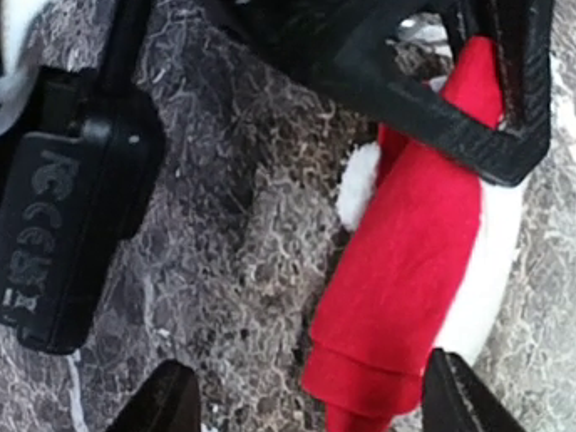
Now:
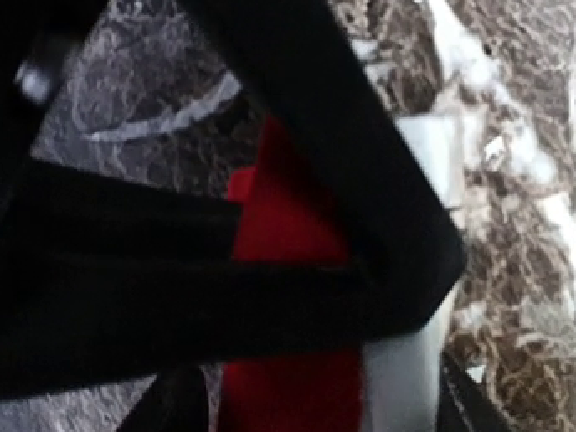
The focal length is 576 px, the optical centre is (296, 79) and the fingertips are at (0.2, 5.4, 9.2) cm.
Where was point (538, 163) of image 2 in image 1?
[573, 123]
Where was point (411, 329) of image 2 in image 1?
[510, 181]
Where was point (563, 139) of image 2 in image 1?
out of view
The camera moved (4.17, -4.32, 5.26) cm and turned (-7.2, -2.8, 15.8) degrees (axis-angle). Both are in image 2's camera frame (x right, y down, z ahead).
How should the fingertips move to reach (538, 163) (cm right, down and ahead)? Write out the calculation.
In image 1: (573, 123)
Lens distortion: significant, but it mostly cancels in the depth
Corrected for the turn = (573, 123) rotated by (7.2, 2.8, -15.8) degrees = (602, -32)
Parallax in y = -32 - 163 = -195 px
Pixels from centre = -32 - 79 = -111 px
Depth = (focal length * move down - pixels from centre * move ahead) / parallax = (576 * (-4.32) - (-111) * 5.26) / (-195) = (-2488.32 - (-583.86)) / (-195) = -1904.46 / (-195) = 9.8 cm
Right of the camera: about 4.4 cm
Down from the camera: about 1.5 cm
Offset = (right, down, depth) - fingertips = (4.4, 1.5, 9.8) - (0.2, 5.4, 9.2) = (4.2, -3.9, 0.6) cm
Is that point where the fingertips would close? no
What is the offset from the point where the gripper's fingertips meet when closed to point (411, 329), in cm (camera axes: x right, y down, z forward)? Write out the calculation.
In image 1: (510, 181)
Lens distortion: significant, but it mostly cancels in the depth
Corrected for the turn = (510, 181) rotated by (7.2, 2.8, -15.8) degrees = (551, 43)
Parallax in y = 43 - 329 = -286 px
Pixels from centre = 43 - 79 = -36 px
Depth = (focal length * move down - pixels from centre * move ahead) / parallax = (576 * (-4.32) - (-36) * 5.26) / (-286) = (-2488.32 - (-189.36)) / (-286) = -2298.96 / (-286) = 8.0 cm
Right of the camera: about 1.7 cm
Down from the camera: about 3.8 cm
Offset = (right, down, depth) - fingertips = (1.7, 3.8, 8.0) - (0.2, 5.4, 9.2) = (1.5, -1.6, -1.2) cm
Is that point where the fingertips would close? no
